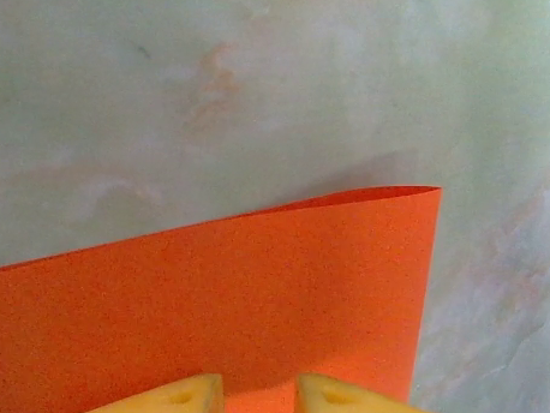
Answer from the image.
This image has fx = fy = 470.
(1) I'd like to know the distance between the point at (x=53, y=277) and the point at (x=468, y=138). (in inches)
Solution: ~4 inches
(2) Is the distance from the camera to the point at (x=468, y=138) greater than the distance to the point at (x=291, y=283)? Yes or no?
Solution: yes
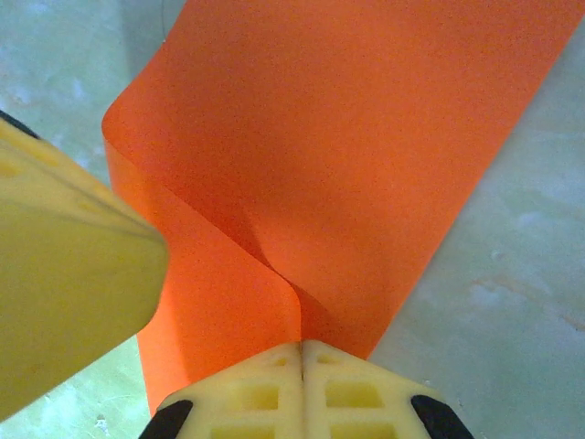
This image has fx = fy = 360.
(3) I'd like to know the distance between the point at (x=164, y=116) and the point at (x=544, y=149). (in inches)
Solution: ~4 inches
